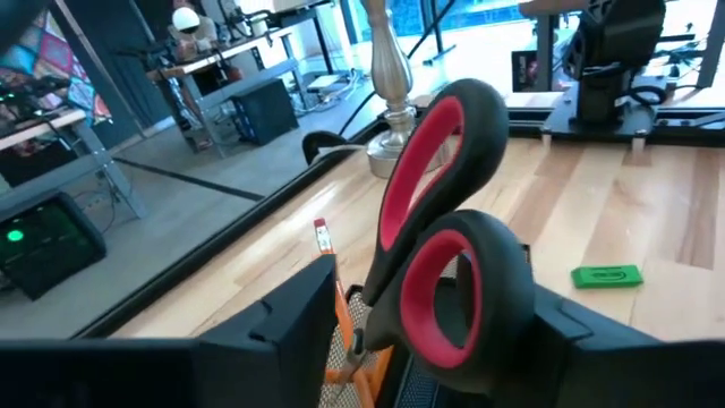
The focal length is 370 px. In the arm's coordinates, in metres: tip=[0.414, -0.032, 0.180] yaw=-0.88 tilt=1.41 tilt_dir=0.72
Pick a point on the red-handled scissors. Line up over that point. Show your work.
Red-handled scissors: pixel (428, 232)
Going straight down, the gripper lands at: (398, 270)
Error right in the picture ≈ 0.009 m
Error up in the picture ≈ -0.014 m (as if seen from straight overhead; perspective puts the point's pixel above the landing spot)
Picture right, in the arm's axes = (cos(yaw), sin(yaw)) = (cos(-0.88), sin(-0.88)) = (0.637, -0.771)
Picture up, in the arm's axes = (-sin(yaw), cos(yaw)) = (0.771, 0.637)
Move = error right × picture right + error up × picture up = 0.009 × (0.637, -0.771) + (-0.014) × (0.771, 0.637) = (-0.005, -0.016) m
Target = tip + move = (0.414, -0.032) + (-0.005, -0.016) = (0.409, -0.048) m
Distance to move = √((-0.005)² + (-0.016)²) = 0.017 m
Lined up before the move (within 0.02 m)? 0.017 < 0.02, so yes
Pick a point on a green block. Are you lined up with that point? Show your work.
Green block: pixel (620, 275)
Going straight down, the gripper lands at: (398, 270)
Error right in the picture ≈ 0.174 m
Error up in the picture ≈ 0.149 m
Picture right, in the arm's axes = (cos(yaw), sin(yaw)) = (cos(-0.88), sin(-0.88)) = (0.637, -0.771)
Picture up, in the arm's axes = (-sin(yaw), cos(yaw)) = (0.771, 0.637)
Move = error right × picture right + error up × picture up = 0.174 × (0.637, -0.771) + 0.149 × (0.771, 0.637) = (0.226, -0.039) m
Target = tip + move = (0.414, -0.032) + (0.226, -0.039) = (0.640, -0.071) m
Distance to move = √(0.226² + (-0.039)²) = 0.229 m
Lined up (within 0.02 m)? 0.229 ≥ 0.02, so no
